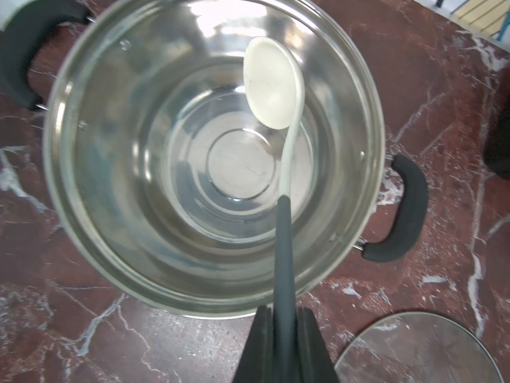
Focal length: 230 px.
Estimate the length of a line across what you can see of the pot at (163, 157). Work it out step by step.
Actual span ≈ 25.7 cm
Opposite edges: (52, 199), (363, 60)
Span in pixels = √((363 - 52)² + (199 - 60)²) = 341 px
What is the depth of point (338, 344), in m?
0.290
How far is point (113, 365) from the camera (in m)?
0.265
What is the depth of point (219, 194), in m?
0.293
